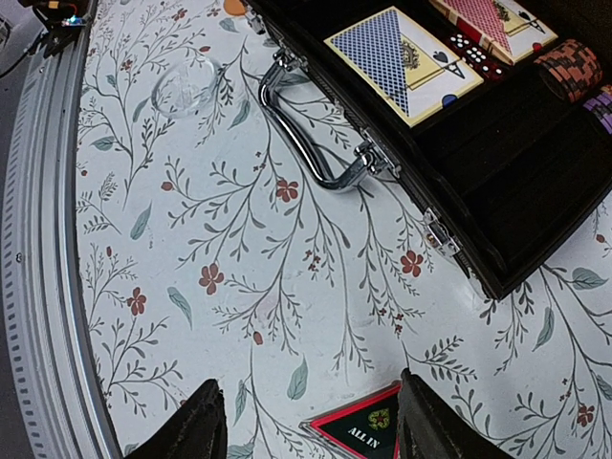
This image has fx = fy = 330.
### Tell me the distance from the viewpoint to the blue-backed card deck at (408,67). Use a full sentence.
The range from the camera to the blue-backed card deck at (408,67) is 181 millimetres.

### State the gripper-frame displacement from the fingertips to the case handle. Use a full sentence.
For the jaws to reach the case handle, they need to travel 35 millimetres right, 47 millimetres up and 108 millimetres forward.

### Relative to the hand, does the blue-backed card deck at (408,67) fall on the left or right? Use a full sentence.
The blue-backed card deck at (408,67) lies to the gripper's right.

